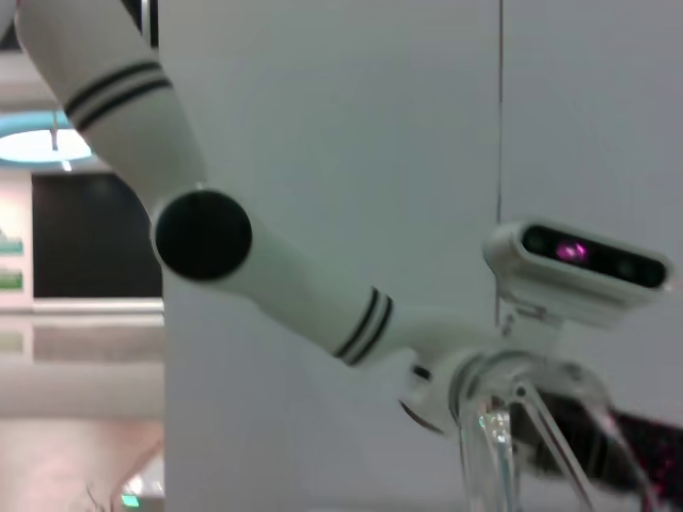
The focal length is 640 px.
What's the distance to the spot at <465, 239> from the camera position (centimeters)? Roughly 73cm from the viewpoint.
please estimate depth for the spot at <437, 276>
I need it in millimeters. Estimated at 736mm.
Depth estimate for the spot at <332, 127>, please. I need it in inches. Estimated at 29in.
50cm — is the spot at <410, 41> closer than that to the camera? no
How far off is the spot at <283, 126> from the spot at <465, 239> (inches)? Best guess: 10in.
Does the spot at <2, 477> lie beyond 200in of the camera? no
